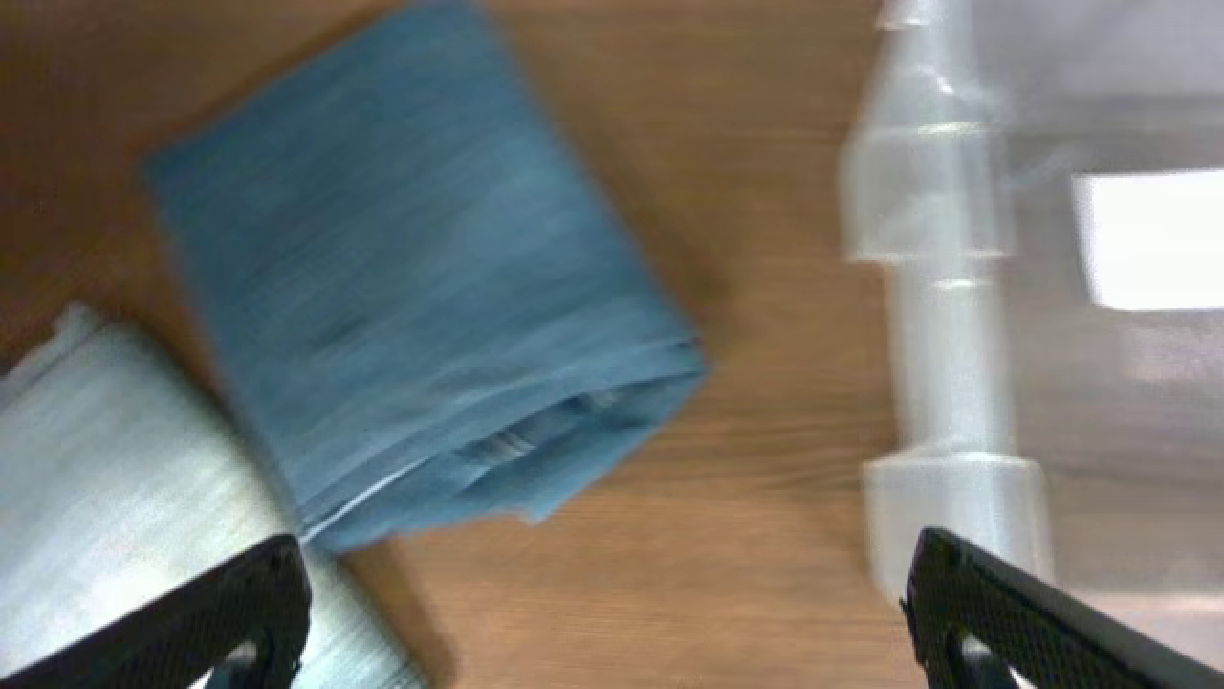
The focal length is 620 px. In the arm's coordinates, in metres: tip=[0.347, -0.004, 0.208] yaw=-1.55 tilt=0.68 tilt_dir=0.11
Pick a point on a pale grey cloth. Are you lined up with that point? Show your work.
Pale grey cloth: pixel (117, 500)
Spot straight below the gripper: (642, 513)
Offset right in the image ≈ -0.238 m
Offset up in the image ≈ 0.003 m
Image right, in the arm's axes = (cos(yaw), sin(yaw)) = (cos(-1.55), sin(-1.55)) = (0.021, -1.000)
Image up, in the arm's axes = (-sin(yaw), cos(yaw)) = (1.000, 0.021)
Move = offset right * image right + offset up * image up = -0.238 * (0.021, -1.000) + 0.003 * (1.000, 0.021) = (-0.002, 0.238) m
Target = tip + move = (0.347, -0.004) + (-0.002, 0.238) = (0.345, 0.234) m
Length of the move = sqrt((-0.002)^2 + 0.238^2) = 0.238 m
Lined up (within 0.02 m)? 0.238 >= 0.02, so no
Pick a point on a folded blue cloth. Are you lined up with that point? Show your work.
Folded blue cloth: pixel (412, 328)
Spot straight below the gripper: (642, 513)
Offset right in the image ≈ -0.099 m
Offset up in the image ≈ 0.079 m
Image right, in the arm's axes = (cos(yaw), sin(yaw)) = (cos(-1.55), sin(-1.55)) = (0.021, -1.000)
Image up, in the arm's axes = (-sin(yaw), cos(yaw)) = (1.000, 0.021)
Move = offset right * image right + offset up * image up = -0.099 * (0.021, -1.000) + 0.079 * (1.000, 0.021) = (0.077, 0.101) m
Target = tip + move = (0.347, -0.004) + (0.077, 0.101) = (0.424, 0.097) m
Length of the move = sqrt(0.077^2 + 0.101^2) = 0.127 m
Lined up (within 0.02 m)? 0.127 >= 0.02, so no
